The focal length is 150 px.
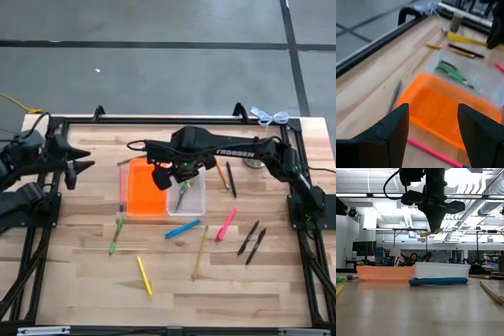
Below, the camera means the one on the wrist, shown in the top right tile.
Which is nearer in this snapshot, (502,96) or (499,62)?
(502,96)

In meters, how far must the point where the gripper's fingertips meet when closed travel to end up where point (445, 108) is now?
0.264

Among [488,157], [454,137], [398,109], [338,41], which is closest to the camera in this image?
[488,157]

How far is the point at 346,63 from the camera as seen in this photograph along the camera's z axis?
400 millimetres

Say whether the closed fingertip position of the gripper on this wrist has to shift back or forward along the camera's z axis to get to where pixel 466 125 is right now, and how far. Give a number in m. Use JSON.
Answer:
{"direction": "back", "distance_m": 0.021}

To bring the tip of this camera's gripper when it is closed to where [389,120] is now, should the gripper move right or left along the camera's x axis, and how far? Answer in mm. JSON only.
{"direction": "left", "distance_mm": 27}

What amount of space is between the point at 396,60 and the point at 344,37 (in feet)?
6.501

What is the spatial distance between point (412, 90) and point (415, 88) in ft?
0.054

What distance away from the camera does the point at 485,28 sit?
711 mm

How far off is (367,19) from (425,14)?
2.195 meters

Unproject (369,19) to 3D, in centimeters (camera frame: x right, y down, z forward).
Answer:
(-85.4, -108.3, 255.6)

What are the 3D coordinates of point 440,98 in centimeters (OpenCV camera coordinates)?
(5.3, 3.8, 38.6)

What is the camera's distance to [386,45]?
0.509 metres

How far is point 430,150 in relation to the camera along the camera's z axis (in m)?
0.290

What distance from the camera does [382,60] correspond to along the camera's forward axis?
0.453 metres

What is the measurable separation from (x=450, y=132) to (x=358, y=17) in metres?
2.776

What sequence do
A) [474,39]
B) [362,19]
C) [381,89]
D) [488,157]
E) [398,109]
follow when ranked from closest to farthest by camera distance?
[488,157] → [398,109] → [381,89] → [474,39] → [362,19]

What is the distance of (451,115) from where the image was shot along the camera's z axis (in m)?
0.354

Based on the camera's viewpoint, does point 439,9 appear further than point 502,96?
Yes

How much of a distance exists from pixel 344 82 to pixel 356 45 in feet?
5.982

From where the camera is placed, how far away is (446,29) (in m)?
0.627

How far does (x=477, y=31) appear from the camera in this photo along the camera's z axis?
0.707 meters

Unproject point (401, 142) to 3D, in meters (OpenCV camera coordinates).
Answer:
(-0.010, 0.031, 0.081)

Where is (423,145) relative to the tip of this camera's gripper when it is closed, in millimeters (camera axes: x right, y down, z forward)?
(-5, 102, 186)

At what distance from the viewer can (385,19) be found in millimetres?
2652

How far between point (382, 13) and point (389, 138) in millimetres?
3133

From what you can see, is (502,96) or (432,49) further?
(432,49)
